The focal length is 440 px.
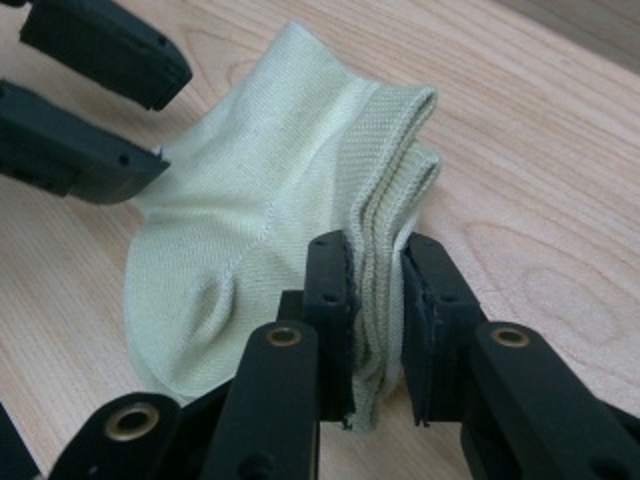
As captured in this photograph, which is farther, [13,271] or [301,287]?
[13,271]

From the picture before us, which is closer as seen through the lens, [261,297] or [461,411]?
[461,411]

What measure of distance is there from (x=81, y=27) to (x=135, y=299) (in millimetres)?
73

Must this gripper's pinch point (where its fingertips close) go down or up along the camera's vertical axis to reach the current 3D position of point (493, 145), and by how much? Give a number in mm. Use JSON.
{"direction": "up", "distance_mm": 34}

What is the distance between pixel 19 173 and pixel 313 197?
72mm

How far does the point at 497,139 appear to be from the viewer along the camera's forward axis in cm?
12.4

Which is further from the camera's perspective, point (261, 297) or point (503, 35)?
point (503, 35)

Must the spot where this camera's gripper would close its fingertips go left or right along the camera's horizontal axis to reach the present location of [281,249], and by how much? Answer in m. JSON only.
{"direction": "left", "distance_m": 0.022}

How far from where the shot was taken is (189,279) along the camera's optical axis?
100 millimetres

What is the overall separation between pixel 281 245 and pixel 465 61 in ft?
0.284

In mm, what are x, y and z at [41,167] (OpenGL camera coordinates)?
(-67, 18, -106)

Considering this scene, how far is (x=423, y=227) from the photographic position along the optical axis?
121 mm

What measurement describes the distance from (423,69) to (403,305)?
8.7cm

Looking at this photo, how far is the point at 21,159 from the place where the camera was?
0.340 ft

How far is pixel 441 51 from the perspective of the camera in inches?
5.42

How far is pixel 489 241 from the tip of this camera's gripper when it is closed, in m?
0.033

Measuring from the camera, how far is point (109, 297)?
0.451 feet

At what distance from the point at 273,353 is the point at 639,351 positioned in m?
0.091

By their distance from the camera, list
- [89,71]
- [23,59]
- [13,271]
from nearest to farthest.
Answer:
[89,71], [13,271], [23,59]

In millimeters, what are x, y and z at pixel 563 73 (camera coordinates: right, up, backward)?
(72, 50, -125)

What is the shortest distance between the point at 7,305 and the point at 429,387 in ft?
0.468

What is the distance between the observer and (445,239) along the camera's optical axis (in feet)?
0.389

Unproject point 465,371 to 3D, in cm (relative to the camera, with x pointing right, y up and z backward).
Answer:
(2.4, -2.1, -7.0)

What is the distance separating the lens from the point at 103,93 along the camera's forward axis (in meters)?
0.167

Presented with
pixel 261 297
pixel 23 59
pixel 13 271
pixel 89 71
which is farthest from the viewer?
pixel 23 59

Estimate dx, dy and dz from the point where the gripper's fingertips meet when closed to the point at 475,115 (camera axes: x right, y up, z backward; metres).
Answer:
(0.033, 0.044, -0.016)

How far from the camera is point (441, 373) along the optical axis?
70 millimetres
